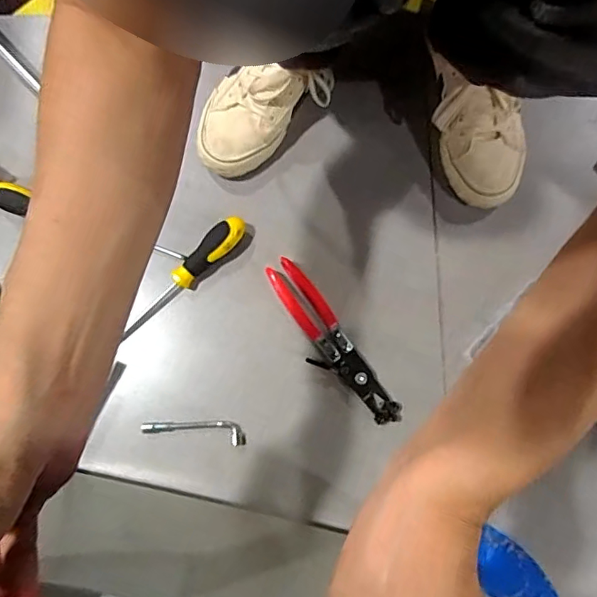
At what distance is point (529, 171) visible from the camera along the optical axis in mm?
606

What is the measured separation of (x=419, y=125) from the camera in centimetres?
61.5

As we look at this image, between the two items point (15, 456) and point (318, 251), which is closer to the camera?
point (15, 456)

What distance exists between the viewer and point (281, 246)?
589 millimetres

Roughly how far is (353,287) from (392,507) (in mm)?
408

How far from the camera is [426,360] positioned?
569mm

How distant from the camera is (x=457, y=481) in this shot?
7.34 inches

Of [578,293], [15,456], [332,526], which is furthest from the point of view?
[332,526]

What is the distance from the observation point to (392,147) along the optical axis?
61.6 cm

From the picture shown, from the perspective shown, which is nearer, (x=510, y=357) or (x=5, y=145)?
(x=510, y=357)

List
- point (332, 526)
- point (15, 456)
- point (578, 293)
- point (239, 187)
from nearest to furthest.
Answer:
point (578, 293)
point (15, 456)
point (332, 526)
point (239, 187)

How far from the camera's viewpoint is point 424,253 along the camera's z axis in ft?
1.95

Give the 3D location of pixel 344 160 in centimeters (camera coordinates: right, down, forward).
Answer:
(5.8, -17.4, 61.1)

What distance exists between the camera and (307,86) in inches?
22.50

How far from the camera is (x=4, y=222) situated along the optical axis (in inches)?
23.39

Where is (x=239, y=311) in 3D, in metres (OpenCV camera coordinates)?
(-0.069, 0.015, 0.590)

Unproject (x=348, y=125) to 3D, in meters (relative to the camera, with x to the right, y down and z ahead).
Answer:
(0.064, -0.219, 0.615)

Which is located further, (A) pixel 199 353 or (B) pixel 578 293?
(A) pixel 199 353

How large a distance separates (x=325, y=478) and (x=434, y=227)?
0.32 m

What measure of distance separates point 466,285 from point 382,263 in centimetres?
10.4

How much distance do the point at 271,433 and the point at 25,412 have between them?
350mm

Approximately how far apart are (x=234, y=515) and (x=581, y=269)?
447 millimetres

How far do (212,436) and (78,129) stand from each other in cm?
37.4
